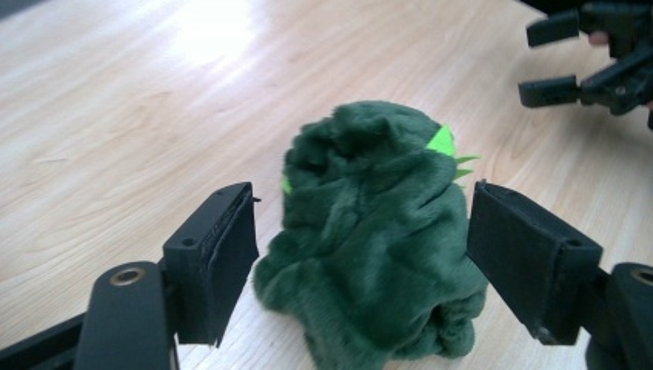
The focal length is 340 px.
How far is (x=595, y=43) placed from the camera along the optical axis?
0.288m

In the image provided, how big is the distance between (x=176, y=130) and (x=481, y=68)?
30.8 centimetres

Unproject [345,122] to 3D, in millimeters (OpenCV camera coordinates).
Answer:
(10, -34, 181)

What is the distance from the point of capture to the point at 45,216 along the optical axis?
0.239 meters

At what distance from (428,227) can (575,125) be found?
0.880ft

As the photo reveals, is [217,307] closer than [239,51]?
Yes

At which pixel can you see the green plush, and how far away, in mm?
(373, 247), 151 mm

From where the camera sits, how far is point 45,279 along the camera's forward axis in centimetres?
22.0

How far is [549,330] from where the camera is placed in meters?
0.071

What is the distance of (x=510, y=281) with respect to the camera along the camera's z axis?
0.082 m

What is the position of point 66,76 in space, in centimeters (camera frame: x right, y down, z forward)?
(-23.6, -9.9, 30.1)

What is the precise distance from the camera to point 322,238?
17.6 centimetres

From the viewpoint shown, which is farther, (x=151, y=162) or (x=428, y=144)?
(x=151, y=162)

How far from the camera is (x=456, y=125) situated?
310 mm

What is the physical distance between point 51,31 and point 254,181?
0.871 ft

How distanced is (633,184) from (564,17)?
0.159 meters

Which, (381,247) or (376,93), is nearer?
(381,247)

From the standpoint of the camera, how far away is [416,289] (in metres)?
0.140
